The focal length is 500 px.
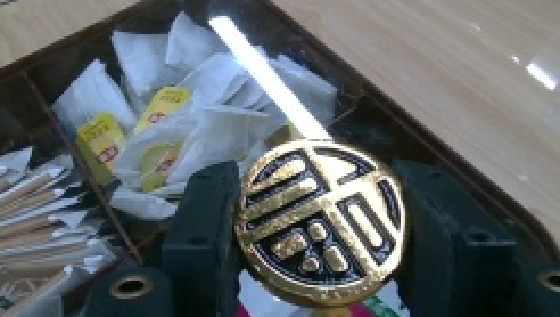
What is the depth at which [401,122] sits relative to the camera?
21.9 centimetres

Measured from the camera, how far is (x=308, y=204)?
9.3 centimetres

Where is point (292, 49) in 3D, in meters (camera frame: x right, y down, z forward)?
(0.007, -0.057, 0.260)

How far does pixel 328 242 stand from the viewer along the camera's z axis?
89mm

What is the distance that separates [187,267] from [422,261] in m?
0.04

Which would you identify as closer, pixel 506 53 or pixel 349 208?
pixel 349 208

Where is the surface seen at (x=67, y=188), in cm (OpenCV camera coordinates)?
(-10.2, 1.4, 23.5)

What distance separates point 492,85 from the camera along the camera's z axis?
0.31 m

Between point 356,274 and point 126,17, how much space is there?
9.13 inches

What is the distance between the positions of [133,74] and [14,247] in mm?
105

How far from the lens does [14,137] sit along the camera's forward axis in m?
0.27

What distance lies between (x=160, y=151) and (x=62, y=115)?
0.252 feet

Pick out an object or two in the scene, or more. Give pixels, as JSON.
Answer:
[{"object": "clear lid", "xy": [520, 37]}]

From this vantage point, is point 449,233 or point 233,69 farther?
point 233,69

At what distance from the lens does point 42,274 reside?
0.634 ft

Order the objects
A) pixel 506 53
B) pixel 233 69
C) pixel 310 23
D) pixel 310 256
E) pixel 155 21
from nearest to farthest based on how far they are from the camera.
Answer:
pixel 310 256 → pixel 233 69 → pixel 155 21 → pixel 506 53 → pixel 310 23

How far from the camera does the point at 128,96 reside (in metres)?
0.27

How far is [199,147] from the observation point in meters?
0.23
